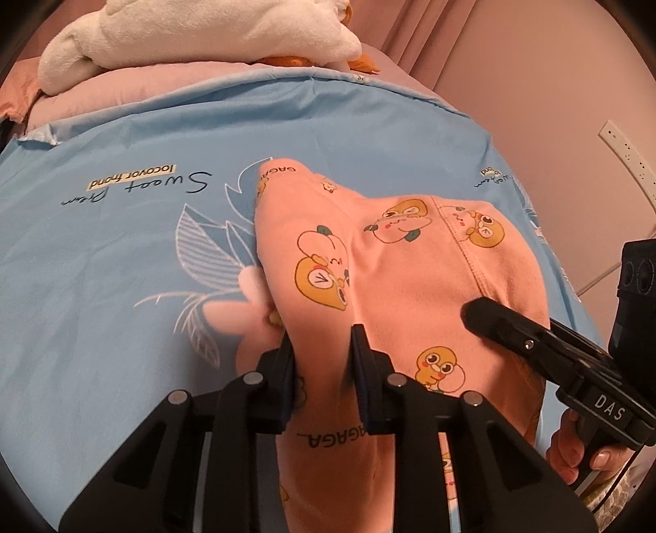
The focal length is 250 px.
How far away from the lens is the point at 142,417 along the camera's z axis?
0.098m

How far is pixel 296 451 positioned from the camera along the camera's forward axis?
0.085 meters

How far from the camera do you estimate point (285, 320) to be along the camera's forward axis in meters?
0.104

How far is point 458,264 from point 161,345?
18.6 centimetres

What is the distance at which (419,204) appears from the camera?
0.553 feet

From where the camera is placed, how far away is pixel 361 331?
0.109 meters

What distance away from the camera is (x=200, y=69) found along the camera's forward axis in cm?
23.2

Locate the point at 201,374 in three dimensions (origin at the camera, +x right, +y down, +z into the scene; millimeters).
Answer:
(-76, 64, 128)

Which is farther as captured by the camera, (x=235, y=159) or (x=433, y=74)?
(x=433, y=74)

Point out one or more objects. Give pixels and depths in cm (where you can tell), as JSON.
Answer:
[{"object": "pink pillow", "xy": [135, 90]}, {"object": "blue sheet", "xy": [123, 254], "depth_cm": 14.7}, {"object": "power strip", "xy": [627, 151]}]

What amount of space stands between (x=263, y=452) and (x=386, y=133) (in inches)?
15.84

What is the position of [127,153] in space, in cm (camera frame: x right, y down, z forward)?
(-23.0, -13.0, 19.5)

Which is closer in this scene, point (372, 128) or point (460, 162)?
point (372, 128)

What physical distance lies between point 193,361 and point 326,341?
9.1 centimetres

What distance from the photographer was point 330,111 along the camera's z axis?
12.25 inches

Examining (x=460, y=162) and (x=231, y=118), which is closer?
(x=231, y=118)

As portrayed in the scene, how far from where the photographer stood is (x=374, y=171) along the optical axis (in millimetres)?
296

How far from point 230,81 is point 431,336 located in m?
0.345
